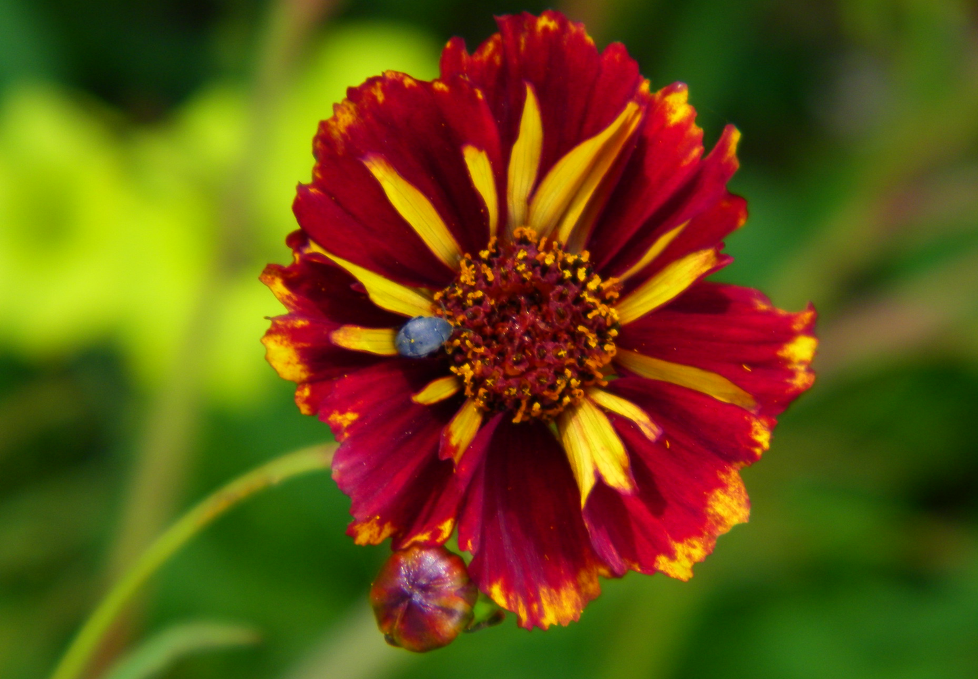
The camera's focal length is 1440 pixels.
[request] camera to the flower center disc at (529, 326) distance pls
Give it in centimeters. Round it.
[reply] 10 cm.
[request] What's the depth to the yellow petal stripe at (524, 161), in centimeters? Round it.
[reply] 10 cm.
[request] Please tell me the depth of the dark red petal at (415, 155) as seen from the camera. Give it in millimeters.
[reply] 97 mm.
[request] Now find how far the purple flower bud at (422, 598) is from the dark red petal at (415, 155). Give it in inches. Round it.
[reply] 1 in.
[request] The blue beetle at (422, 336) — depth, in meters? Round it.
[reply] 0.09 m.
